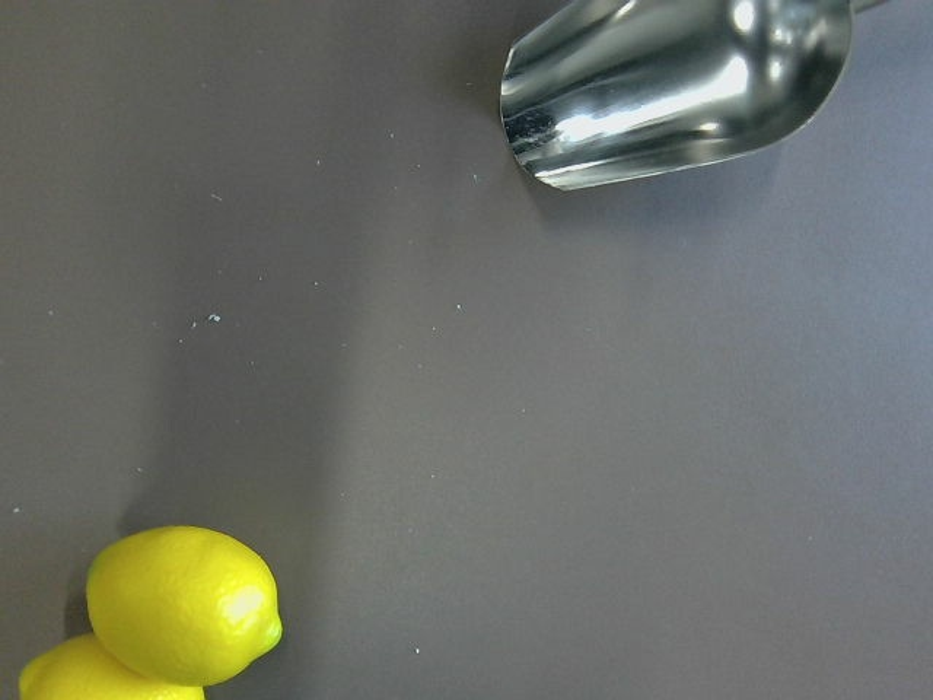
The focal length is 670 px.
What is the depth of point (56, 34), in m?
0.314
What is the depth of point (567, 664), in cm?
35.6
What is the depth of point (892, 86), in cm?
32.4
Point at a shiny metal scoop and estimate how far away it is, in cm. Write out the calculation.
Position in the image: (671, 88)
Edge pixels: (500, 95), (828, 95)
Size in the image = 828 - 500 = 328 px
Real size ~ 14.0 cm
Distance from the camera = focal length * real size / size in the image = 670 * 14.0 / 328 = 28.6 cm
